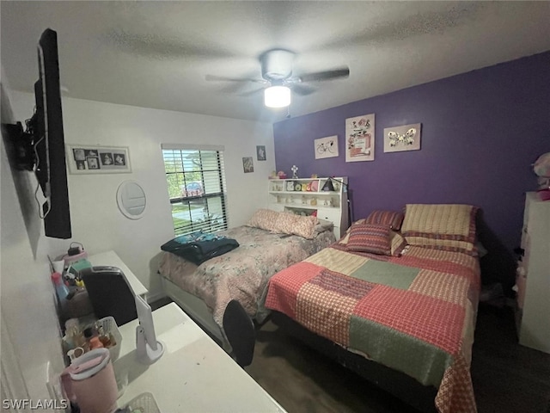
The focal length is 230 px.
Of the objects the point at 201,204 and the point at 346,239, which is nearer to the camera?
the point at 346,239

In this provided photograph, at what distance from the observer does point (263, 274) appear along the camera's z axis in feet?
7.22

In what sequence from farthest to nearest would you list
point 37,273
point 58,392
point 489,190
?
point 489,190 → point 37,273 → point 58,392

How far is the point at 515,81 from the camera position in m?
1.99

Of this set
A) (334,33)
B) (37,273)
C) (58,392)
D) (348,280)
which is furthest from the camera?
(348,280)

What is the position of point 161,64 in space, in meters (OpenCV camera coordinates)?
(-0.82, -1.03, 1.63)

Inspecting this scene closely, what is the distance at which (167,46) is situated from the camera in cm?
142

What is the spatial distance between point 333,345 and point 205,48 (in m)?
2.18

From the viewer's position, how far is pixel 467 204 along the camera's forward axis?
2377 millimetres

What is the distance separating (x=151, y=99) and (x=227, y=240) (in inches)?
66.6

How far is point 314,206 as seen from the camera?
3.49m

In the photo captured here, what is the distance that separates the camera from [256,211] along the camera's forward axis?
12.6 feet

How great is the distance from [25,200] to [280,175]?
326 centimetres

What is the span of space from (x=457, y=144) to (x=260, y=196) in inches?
106

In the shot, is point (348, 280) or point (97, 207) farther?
point (97, 207)

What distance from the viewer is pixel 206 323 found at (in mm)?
2152

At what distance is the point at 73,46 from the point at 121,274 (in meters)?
1.40

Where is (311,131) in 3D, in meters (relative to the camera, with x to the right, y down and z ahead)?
(0.57, -1.17, 3.50)

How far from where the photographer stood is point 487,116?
7.08ft

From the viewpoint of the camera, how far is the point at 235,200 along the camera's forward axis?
11.7ft

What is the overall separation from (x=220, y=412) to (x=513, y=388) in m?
1.91

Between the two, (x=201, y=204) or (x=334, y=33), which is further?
(x=201, y=204)

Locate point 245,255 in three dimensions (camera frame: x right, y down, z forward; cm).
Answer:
(-31, 51, 233)
